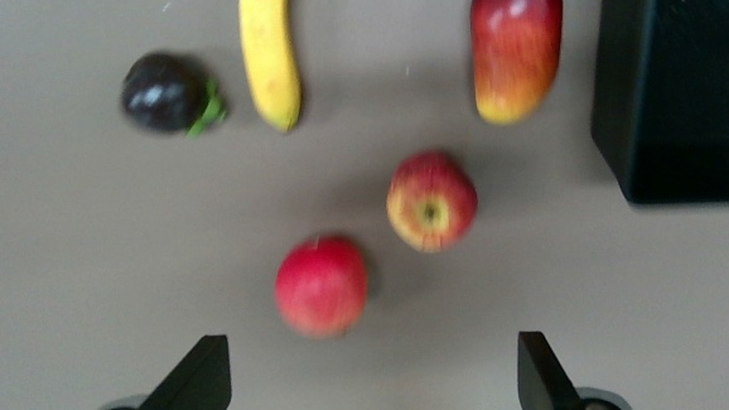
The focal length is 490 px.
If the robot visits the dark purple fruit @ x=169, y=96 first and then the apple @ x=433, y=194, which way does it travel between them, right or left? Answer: Right
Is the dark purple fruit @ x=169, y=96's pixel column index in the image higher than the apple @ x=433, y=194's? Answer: No
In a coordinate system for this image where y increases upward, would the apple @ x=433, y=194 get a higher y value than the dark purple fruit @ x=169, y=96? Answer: No
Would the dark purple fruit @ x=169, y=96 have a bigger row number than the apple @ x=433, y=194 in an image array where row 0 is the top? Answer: No
